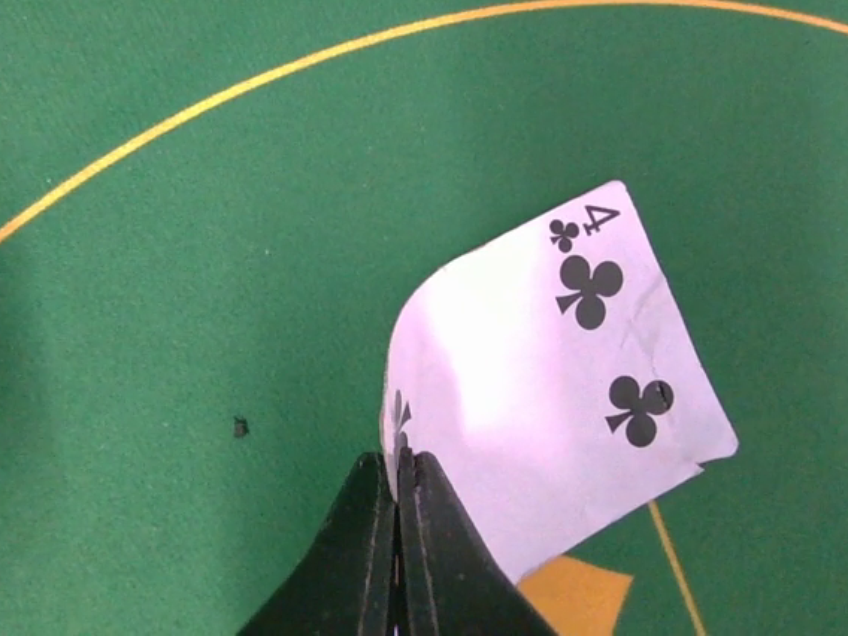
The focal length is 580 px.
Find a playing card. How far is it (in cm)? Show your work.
Location: (544, 368)
Endpoints: (467, 255), (605, 525)
Apparent size = sqrt((605 - 467)**2 + (525 - 255)**2) = 303 px
Physical size ~ 6.1 cm
Distance = focal length * physical size / apparent size = 580 * 6.1 / 303 = 11.7 cm
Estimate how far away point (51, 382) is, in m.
0.096
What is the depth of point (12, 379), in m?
0.095
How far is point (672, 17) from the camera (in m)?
0.119
